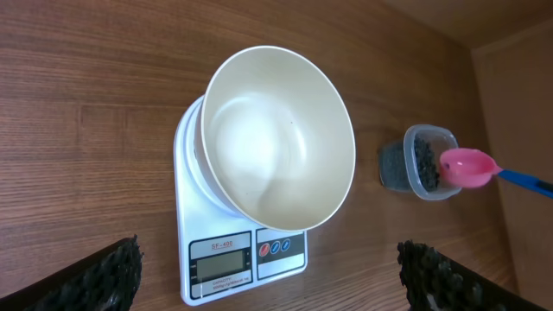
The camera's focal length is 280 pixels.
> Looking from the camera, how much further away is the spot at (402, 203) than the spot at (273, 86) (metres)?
0.206
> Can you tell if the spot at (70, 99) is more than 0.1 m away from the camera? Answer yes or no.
yes
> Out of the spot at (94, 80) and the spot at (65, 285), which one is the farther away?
spot at (94, 80)
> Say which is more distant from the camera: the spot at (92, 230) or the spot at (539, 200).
spot at (539, 200)
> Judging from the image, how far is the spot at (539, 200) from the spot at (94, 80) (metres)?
0.949
